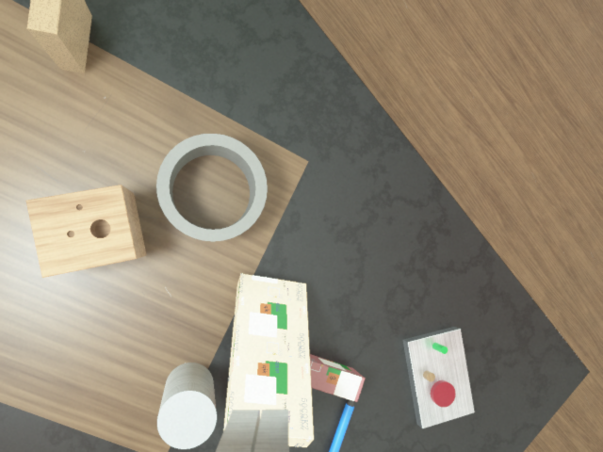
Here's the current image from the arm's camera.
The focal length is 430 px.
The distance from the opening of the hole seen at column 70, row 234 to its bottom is 0.5 centimetres.
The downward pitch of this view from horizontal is 77 deg.
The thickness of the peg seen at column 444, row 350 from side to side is 0.8 centimetres.
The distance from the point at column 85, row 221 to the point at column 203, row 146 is 11.6 centimetres.
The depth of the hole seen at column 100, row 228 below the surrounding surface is 1.7 centimetres.
